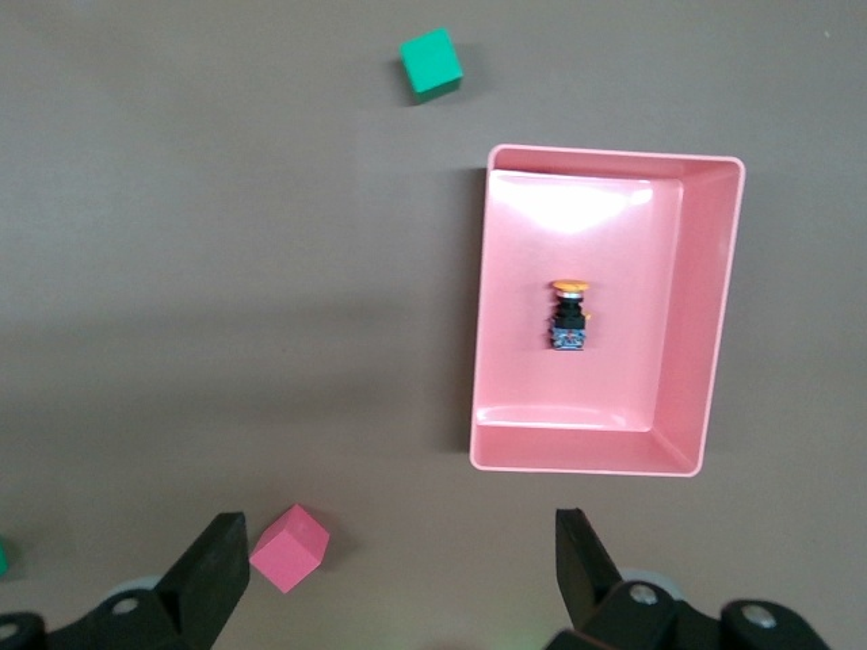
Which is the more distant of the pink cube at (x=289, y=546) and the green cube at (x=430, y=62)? the pink cube
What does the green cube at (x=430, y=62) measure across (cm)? around 5.5 centimetres
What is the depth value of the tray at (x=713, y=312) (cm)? around 52.8 centimetres
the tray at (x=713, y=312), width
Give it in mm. around 252 millimetres
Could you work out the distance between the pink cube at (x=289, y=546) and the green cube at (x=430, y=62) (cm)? around 54.6 centimetres
